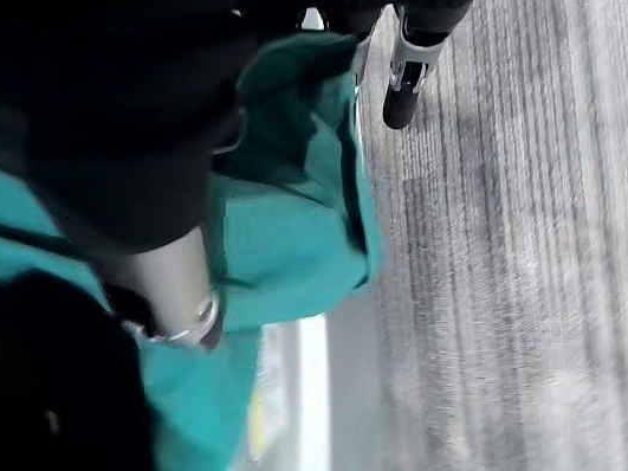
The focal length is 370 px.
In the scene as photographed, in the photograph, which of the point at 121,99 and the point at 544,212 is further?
the point at 544,212

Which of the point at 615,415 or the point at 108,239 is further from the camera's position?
the point at 615,415

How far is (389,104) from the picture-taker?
6.49 inches

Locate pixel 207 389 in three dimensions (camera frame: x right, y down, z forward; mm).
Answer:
(-34, 49, 117)

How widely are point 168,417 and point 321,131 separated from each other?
0.113 meters

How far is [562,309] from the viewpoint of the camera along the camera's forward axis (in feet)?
1.096

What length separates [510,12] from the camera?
1.179 feet

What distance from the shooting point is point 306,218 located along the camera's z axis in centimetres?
14.5

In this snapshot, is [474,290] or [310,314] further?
[474,290]

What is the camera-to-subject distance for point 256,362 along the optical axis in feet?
0.474

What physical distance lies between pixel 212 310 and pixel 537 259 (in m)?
0.336

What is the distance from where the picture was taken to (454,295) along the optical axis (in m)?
0.358

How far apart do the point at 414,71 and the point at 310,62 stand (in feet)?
0.124

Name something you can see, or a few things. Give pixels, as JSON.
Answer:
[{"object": "teal cloth", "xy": [292, 225]}]

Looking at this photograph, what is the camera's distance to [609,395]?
32.0cm

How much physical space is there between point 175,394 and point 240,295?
4.2 centimetres

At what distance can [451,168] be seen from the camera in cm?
36.6

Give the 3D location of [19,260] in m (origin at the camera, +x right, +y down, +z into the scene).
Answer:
(-0.086, 0.007, 0.109)
